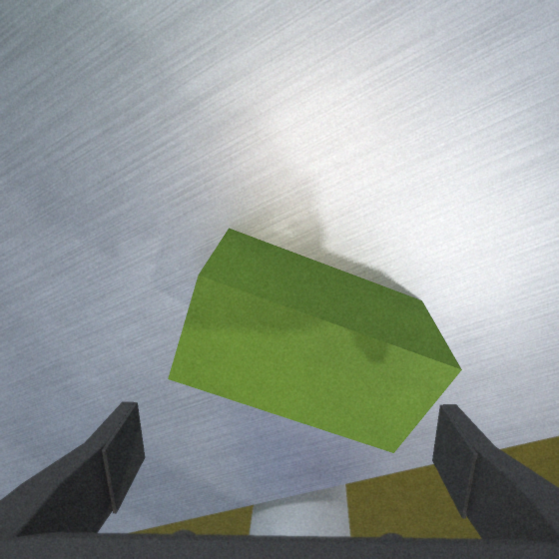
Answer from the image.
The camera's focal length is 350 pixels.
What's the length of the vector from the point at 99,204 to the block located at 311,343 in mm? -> About 129 millimeters.
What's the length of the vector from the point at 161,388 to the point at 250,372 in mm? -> About 112 millimeters.
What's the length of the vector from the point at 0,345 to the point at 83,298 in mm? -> About 76 millimeters.
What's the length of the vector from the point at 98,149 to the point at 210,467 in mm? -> About 231 millimeters.
